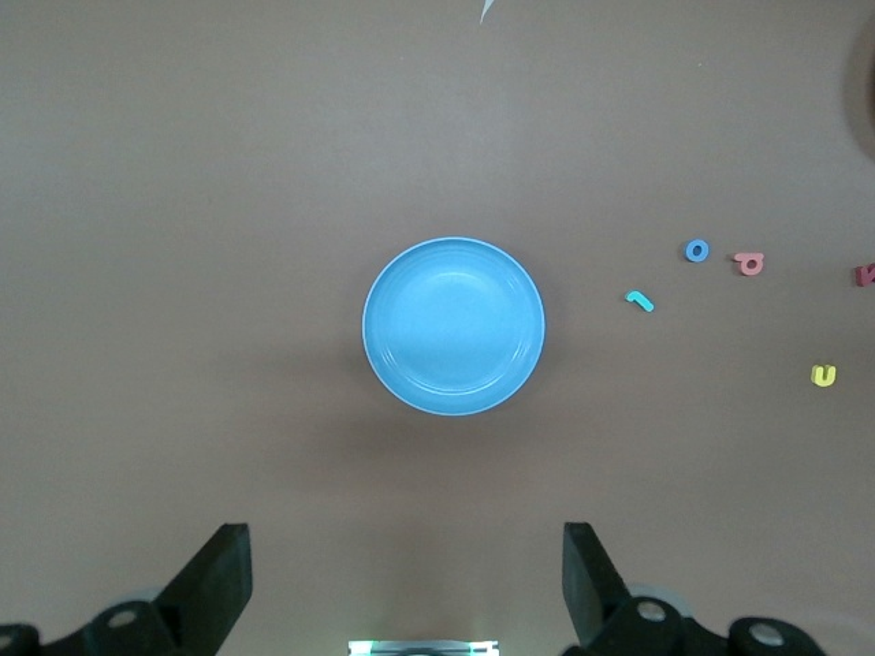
Relative to where the jaws point in the wrist view, the empty blue plate at pixel (453,325) is 3.3 centimeters up.
The arm's lateral step to align the jaws with the empty blue plate at pixel (453,325) is 2.2 centimeters right.
Measured along the approach axis, the fingertips are short of the empty blue plate at pixel (453,325) by 43.2 centimeters.
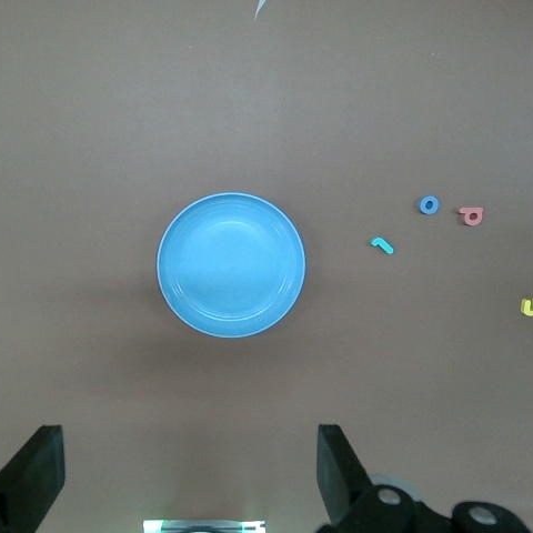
Relative to where the jaws point in the wrist view, the blue plate at pixel (230,264) is 3.3 centimeters up.
The arm's lateral step to align the jaws with the blue plate at pixel (230,264) is 2.5 centimeters right.
Measured along the approach axis, the fingertips are short of the blue plate at pixel (230,264) by 43.2 centimeters.
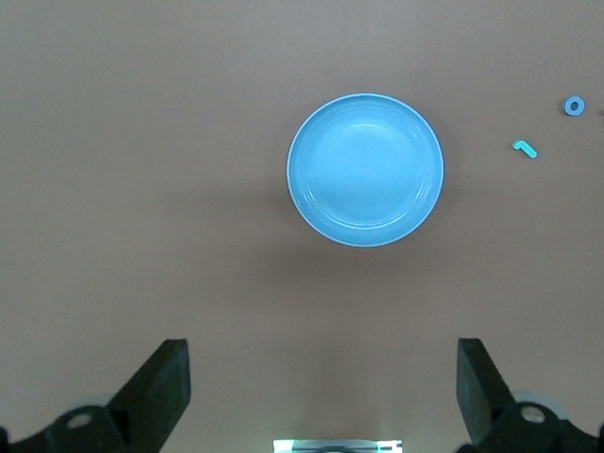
Relative to where the jaws point in the wrist view, the blue plate at pixel (364,170) is 3.2 centimeters up.
The arm's lateral step to align the jaws with the blue plate at pixel (364,170) is 2.4 centimeters right.
Measured along the approach axis, the fingertips are short of the blue plate at pixel (364,170) by 43.2 centimeters.
